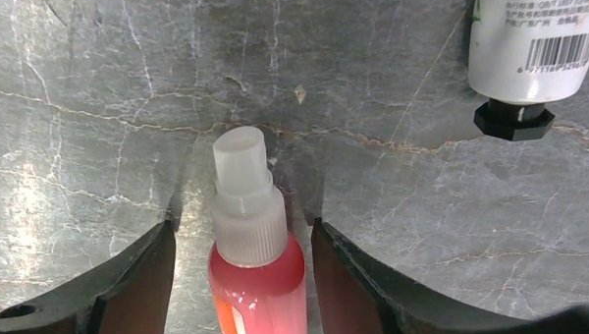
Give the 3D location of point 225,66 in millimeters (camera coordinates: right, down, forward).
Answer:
(-19, -28, 116)

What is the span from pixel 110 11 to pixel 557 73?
0.352 feet

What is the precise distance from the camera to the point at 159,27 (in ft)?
0.35

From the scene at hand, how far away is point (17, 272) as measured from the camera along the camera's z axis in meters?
0.15

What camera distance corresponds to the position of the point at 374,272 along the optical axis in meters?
0.10

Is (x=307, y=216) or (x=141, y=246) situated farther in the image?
(x=307, y=216)

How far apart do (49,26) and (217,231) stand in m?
0.07

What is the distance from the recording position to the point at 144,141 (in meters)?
0.13

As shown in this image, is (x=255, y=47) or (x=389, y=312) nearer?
(x=389, y=312)

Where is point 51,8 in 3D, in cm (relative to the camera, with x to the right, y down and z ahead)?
(-6.1, -4.0, 10.1)

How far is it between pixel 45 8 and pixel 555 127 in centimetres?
15.2

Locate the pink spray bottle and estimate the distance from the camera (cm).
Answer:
(257, 310), 13.3 cm

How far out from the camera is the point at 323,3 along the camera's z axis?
0.361 feet

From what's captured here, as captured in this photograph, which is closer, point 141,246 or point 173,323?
point 141,246

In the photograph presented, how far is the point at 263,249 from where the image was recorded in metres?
0.13

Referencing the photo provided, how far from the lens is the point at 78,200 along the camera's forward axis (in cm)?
13.8

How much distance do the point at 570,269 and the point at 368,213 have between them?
0.10 meters

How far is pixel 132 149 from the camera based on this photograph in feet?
0.42
